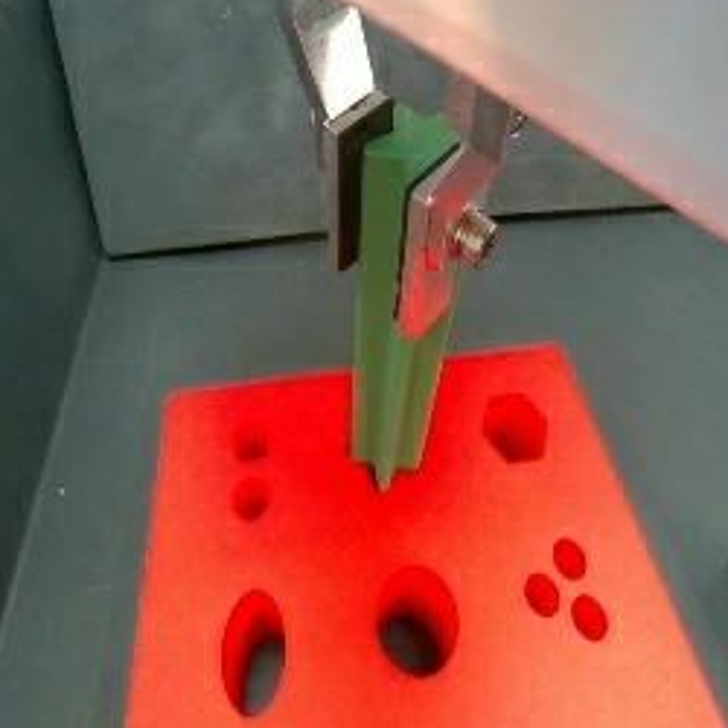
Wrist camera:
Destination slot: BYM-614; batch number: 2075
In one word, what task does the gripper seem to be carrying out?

Insertion

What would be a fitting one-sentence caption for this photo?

A gripper holds a green star-shaped peg at a matching hole in a red board.

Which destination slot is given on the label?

BYM-614

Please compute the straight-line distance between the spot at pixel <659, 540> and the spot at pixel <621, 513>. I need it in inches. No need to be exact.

approx. 3 inches

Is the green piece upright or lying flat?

Upright

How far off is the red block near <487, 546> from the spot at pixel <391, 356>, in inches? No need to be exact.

approx. 4 inches

